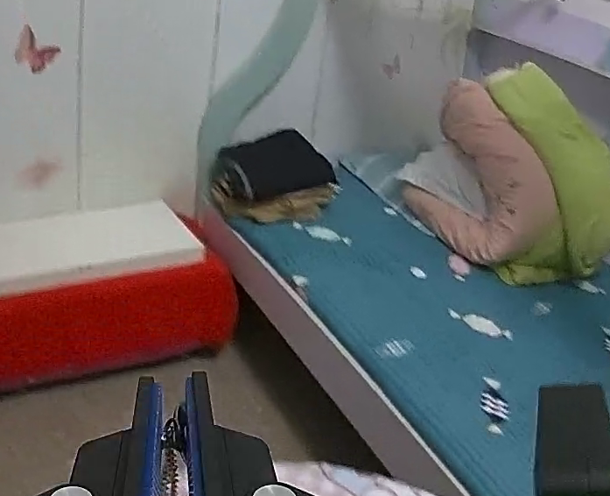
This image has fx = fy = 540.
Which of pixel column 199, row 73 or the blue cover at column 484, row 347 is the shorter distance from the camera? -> the blue cover at column 484, row 347
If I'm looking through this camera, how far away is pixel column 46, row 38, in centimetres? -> approx. 122 cm
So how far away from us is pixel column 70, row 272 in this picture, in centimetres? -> approx. 125 cm
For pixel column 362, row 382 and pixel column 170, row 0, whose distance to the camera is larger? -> pixel column 170, row 0
